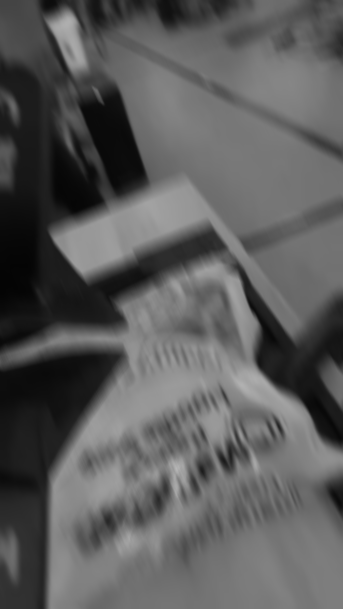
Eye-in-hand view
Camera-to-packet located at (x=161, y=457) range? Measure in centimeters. roughly 12.7 cm
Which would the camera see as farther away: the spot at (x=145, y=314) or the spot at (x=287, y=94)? the spot at (x=287, y=94)
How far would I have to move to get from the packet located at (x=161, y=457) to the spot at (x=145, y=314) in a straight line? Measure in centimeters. roughly 7.2 cm
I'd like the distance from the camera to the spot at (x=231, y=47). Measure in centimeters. roughly 291.5 cm
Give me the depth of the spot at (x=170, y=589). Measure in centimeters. roughly 12.4 cm
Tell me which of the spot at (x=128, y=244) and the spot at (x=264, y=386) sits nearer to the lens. the spot at (x=264, y=386)
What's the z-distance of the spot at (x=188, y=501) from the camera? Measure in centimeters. roughly 12.1 cm
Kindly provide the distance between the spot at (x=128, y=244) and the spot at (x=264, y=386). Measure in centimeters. roughly 18.9 cm
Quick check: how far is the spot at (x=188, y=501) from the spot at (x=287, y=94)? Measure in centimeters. roughly 257.3 cm
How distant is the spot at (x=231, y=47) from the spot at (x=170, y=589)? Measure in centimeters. roughly 386.6 cm
